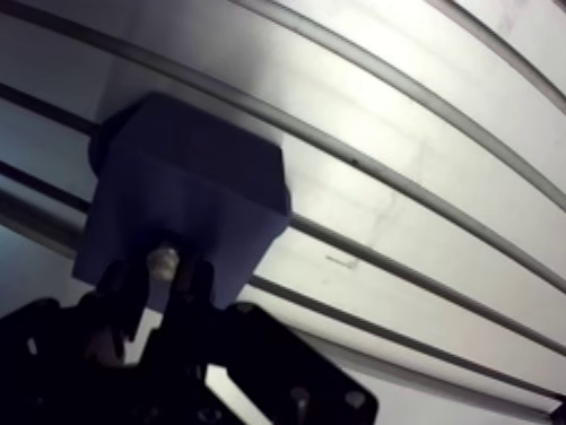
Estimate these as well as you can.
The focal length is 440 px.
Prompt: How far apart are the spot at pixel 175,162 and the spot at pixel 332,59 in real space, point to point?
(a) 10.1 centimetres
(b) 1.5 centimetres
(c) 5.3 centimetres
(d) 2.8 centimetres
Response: (a) 10.1 centimetres

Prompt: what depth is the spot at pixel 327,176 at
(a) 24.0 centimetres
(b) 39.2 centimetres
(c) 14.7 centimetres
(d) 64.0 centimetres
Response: (a) 24.0 centimetres

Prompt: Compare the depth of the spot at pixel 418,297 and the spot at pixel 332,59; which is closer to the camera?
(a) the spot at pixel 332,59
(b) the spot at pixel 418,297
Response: (a) the spot at pixel 332,59

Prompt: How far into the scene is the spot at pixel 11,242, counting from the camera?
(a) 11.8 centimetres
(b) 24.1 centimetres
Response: (b) 24.1 centimetres

